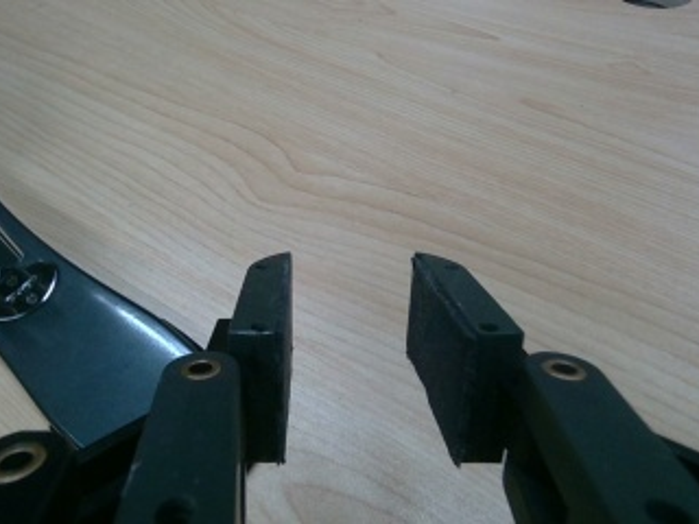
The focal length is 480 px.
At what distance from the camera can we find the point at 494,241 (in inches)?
7.99

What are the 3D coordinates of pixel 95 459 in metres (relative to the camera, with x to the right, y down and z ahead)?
(-0.032, 0.025, 0.058)

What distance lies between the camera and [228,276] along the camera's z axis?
19.4 cm

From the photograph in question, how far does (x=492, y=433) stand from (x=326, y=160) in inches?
7.02

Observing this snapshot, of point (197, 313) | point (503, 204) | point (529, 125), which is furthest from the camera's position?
point (529, 125)

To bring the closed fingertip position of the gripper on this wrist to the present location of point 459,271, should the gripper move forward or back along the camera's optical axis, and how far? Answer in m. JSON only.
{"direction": "back", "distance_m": 0.018}

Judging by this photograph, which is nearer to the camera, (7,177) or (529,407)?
(529,407)

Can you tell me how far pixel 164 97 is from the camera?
270mm

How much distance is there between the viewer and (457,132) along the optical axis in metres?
0.246

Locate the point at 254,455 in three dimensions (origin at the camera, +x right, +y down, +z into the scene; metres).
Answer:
(-0.016, 0.032, 0.078)

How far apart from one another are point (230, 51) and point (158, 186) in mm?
123

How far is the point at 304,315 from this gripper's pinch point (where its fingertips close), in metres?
0.073

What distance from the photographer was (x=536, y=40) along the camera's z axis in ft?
0.971

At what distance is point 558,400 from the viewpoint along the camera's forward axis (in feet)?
0.208

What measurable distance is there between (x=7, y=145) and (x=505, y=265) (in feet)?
0.870

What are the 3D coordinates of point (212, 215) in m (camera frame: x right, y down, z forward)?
(-0.063, -0.022, 0.213)

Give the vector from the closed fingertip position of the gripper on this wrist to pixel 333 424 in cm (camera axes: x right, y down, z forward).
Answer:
(-0.5, 4.8, 4.5)

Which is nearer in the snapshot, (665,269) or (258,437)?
(258,437)

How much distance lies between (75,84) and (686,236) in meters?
0.332

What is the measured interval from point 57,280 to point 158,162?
86mm

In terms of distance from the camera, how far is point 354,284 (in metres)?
0.190

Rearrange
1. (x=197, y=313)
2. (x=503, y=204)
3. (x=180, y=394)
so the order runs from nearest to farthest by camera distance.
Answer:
(x=180, y=394)
(x=197, y=313)
(x=503, y=204)

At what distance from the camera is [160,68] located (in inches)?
11.35

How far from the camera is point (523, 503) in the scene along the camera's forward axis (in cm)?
6.6

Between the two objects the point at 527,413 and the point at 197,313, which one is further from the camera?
the point at 197,313

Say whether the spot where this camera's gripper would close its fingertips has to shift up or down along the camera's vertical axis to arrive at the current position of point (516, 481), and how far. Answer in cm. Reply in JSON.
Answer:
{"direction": "down", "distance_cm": 2.5}

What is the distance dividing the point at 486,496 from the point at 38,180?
0.803 feet
